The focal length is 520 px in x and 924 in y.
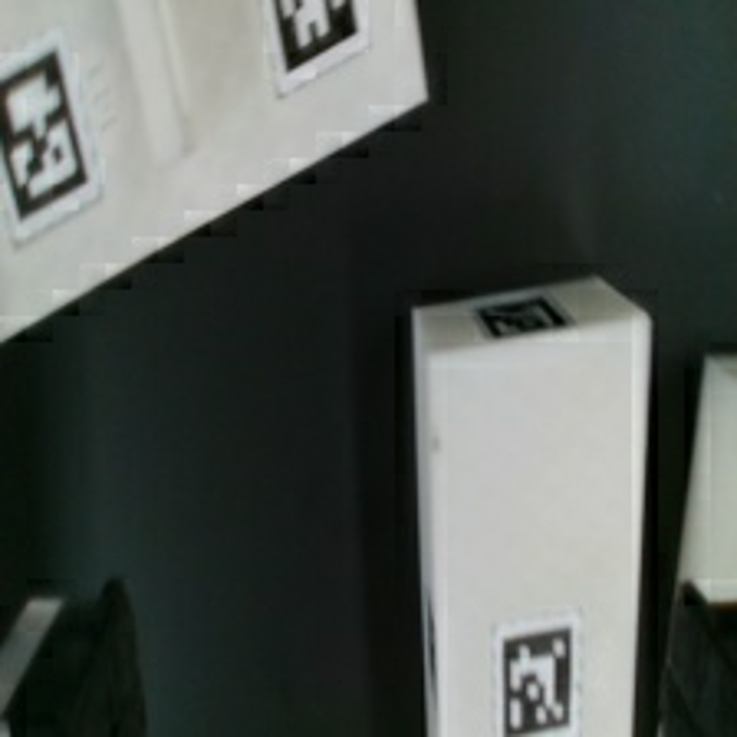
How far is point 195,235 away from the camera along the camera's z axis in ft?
0.51

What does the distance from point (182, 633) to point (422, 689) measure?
0.08 metres

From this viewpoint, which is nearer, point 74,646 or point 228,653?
point 74,646

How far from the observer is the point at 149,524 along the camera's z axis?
169 mm

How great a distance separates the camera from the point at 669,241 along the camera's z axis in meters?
0.16

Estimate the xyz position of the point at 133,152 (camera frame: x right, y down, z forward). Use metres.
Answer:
(-0.064, -0.031, 0.138)

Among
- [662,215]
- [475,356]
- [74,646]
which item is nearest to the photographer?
[74,646]

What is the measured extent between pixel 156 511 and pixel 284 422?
0.147 ft

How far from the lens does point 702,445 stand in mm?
171

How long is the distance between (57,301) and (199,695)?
3.43 inches

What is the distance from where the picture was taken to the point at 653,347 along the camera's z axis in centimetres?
16.7

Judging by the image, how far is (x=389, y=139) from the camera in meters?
0.15

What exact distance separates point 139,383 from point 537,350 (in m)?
0.12

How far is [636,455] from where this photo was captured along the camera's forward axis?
141 millimetres

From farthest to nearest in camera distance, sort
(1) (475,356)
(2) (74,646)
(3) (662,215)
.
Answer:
(3) (662,215) > (1) (475,356) > (2) (74,646)

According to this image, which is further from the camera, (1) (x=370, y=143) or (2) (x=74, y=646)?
(1) (x=370, y=143)

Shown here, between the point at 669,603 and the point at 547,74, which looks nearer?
the point at 547,74

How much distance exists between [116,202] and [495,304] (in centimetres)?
10.7

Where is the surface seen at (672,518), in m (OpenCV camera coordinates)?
(0.102, 0.030, 0.178)

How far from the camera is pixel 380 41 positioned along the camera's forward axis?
0.449 feet

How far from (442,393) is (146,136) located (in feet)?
0.28

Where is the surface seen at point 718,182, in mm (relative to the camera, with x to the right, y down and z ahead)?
(106, -31, 159)

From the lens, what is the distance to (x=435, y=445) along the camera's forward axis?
0.14 metres
